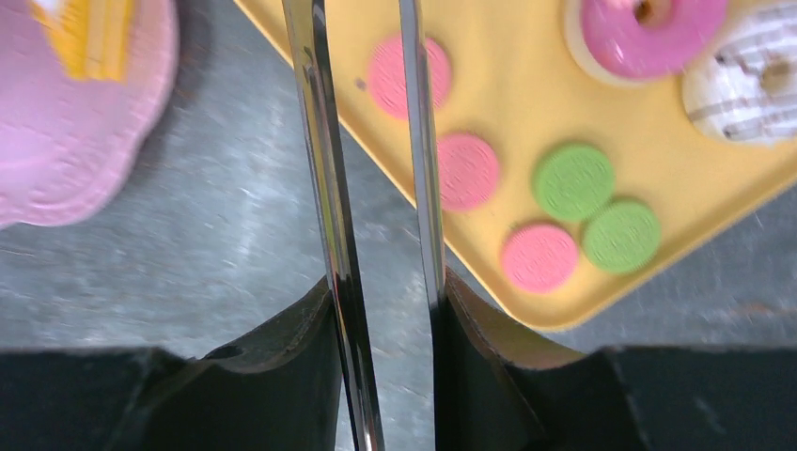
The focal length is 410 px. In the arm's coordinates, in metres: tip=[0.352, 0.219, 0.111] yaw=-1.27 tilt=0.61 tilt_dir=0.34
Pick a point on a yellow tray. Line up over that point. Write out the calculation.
Yellow tray: pixel (523, 101)
Going straight down, the gripper lands at: (396, 210)
Error right in the picture ≈ 0.070 m
Error up in the picture ≈ 0.063 m
Picture right, in the arm's axes = (cos(yaw), sin(yaw)) = (cos(-1.27), sin(-1.27)) = (0.296, -0.955)
Picture up, in the arm's axes = (-sin(yaw), cos(yaw)) = (0.955, 0.296)
Move = error right * picture right + error up * picture up = 0.070 * (0.296, -0.955) + 0.063 * (0.955, 0.296) = (0.081, -0.048) m
New position = tip + move = (0.352, 0.219) + (0.081, -0.048) = (0.433, 0.171) m
Length of the move = sqrt(0.081^2 + (-0.048)^2) = 0.094 m
Lined up before the move (within 0.02 m)? 0.094 >= 0.02, so no
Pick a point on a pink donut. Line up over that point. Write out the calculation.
Pink donut: pixel (629, 49)
Going straight down, the gripper lands at: (396, 210)
Error right in the picture ≈ 0.108 m
Error up in the picture ≈ 0.085 m
Picture right, in the arm's axes = (cos(yaw), sin(yaw)) = (cos(-1.27), sin(-1.27)) = (0.296, -0.955)
Picture up, in the arm's axes = (-sin(yaw), cos(yaw)) = (0.955, 0.296)
Move = error right * picture right + error up * picture up = 0.108 * (0.296, -0.955) + 0.085 * (0.955, 0.296) = (0.113, -0.078) m
New position = tip + move = (0.352, 0.219) + (0.113, -0.078) = (0.465, 0.141) m
Length of the move = sqrt(0.113^2 + (-0.078)^2) = 0.137 m
Lined up before the move (within 0.02 m)? 0.137 >= 0.02, so no
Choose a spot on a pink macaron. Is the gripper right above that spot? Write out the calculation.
Pink macaron: pixel (540, 249)
Going straight down, the gripper lands at: (396, 210)
Error right in the picture ≈ 0.086 m
Error up in the picture ≈ -0.021 m
Picture right, in the arm's axes = (cos(yaw), sin(yaw)) = (cos(-1.27), sin(-1.27)) = (0.296, -0.955)
Picture up, in the arm's axes = (-sin(yaw), cos(yaw)) = (0.955, 0.296)
Move = error right * picture right + error up * picture up = 0.086 * (0.296, -0.955) + (-0.021) * (0.955, 0.296) = (0.005, -0.088) m
New position = tip + move = (0.352, 0.219) + (0.005, -0.088) = (0.357, 0.131) m
Length of the move = sqrt(0.005^2 + (-0.088)^2) = 0.088 m
Lined up (within 0.02 m)? 0.088 >= 0.02, so no
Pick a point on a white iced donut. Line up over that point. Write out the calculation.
White iced donut: pixel (740, 80)
Going straight down, the gripper lands at: (396, 210)
Error right in the picture ≈ 0.161 m
Error up in the picture ≈ 0.071 m
Picture right, in the arm's axes = (cos(yaw), sin(yaw)) = (cos(-1.27), sin(-1.27)) = (0.296, -0.955)
Picture up, in the arm's axes = (-sin(yaw), cos(yaw)) = (0.955, 0.296)
Move = error right * picture right + error up * picture up = 0.161 * (0.296, -0.955) + 0.071 * (0.955, 0.296) = (0.115, -0.133) m
New position = tip + move = (0.352, 0.219) + (0.115, -0.133) = (0.467, 0.086) m
Length of the move = sqrt(0.115^2 + (-0.133)^2) = 0.176 m
Lined up before the move (within 0.02 m)? 0.176 >= 0.02, so no
